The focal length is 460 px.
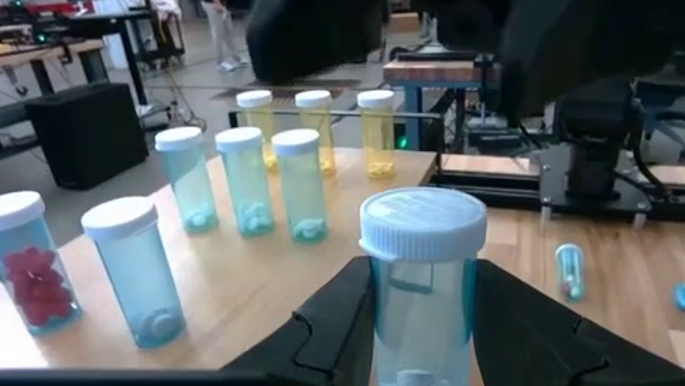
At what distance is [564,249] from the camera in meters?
0.444

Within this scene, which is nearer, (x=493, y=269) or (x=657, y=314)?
(x=493, y=269)

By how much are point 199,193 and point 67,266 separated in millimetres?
82

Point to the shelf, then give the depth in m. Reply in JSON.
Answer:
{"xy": [271, 262], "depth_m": 0.254}

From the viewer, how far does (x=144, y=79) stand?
4664mm

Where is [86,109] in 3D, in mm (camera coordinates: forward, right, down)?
(2959, -1554, -508)

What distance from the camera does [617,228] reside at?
1.660 ft

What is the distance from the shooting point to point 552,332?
66mm

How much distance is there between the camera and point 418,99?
1.641 m

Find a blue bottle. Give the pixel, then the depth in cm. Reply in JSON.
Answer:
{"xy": [420, 304], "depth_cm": 9.5}

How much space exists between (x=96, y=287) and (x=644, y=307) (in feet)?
1.399

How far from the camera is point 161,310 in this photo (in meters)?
0.201

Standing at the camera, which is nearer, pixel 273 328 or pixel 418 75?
pixel 273 328

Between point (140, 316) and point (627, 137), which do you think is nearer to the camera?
point (140, 316)

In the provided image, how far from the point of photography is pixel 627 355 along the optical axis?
5.9 cm

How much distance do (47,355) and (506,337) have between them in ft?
0.667

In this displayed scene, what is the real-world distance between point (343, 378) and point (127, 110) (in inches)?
139.44

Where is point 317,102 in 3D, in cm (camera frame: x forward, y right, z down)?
(34.4, -1.8, -6.7)

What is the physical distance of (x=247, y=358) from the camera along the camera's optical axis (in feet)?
0.205
